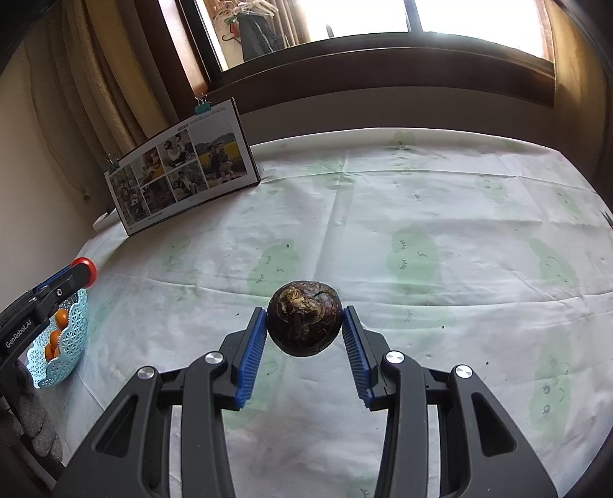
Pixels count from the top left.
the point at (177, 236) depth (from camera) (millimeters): 305
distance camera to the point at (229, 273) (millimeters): 222
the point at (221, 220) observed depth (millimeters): 296
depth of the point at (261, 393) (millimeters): 135
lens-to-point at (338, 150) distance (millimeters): 342
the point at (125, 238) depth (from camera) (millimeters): 376
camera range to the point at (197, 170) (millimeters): 327
